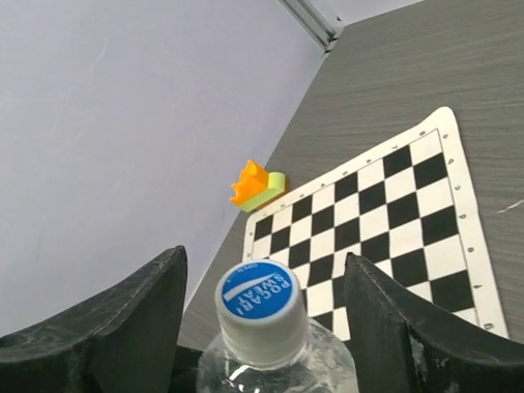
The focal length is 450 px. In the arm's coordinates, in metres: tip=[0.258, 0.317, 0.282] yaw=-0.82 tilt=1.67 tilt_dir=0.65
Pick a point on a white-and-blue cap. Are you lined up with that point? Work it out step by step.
White-and-blue cap: pixel (258, 298)
Where the gripper would land if lowered vertically: (278, 275)
Error right in the image ≈ -0.006 m
Error up in the image ≈ -0.008 m
Image right, in the arm's axes = (cos(yaw), sin(yaw)) = (cos(-0.82), sin(-0.82)) = (0.682, -0.731)
Image up, in the arm's axes = (-sin(yaw), cos(yaw)) = (0.731, 0.682)
Move = error right × image right + error up × image up = -0.006 × (0.682, -0.731) + (-0.008) × (0.731, 0.682) = (-0.010, -0.001) m
Target = tip + move = (0.258, 0.317) + (-0.010, -0.001) = (0.248, 0.316) m
Length of the move = √((-0.010)² + (-0.001)²) = 0.010 m
Lined up (within 0.02 m)? 0.010 < 0.02, so yes
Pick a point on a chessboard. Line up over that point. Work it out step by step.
Chessboard: pixel (386, 209)
Where the gripper would land if lowered vertically: (278, 275)
Error right in the image ≈ -0.058 m (measured parallel to the ground, though from here the point appears right of the landing spot)
Error up in the image ≈ 0.269 m
Image right, in the arm's axes = (cos(yaw), sin(yaw)) = (cos(-0.82), sin(-0.82)) = (0.682, -0.731)
Image up, in the arm's axes = (-sin(yaw), cos(yaw)) = (0.731, 0.682)
Move = error right × image right + error up × image up = -0.058 × (0.682, -0.731) + 0.269 × (0.731, 0.682) = (0.157, 0.226) m
Target = tip + move = (0.258, 0.317) + (0.157, 0.226) = (0.415, 0.543) m
Length of the move = √(0.157² + 0.226²) = 0.275 m
Lined up before moving (within 0.02 m)? 0.275 ≥ 0.02, so no
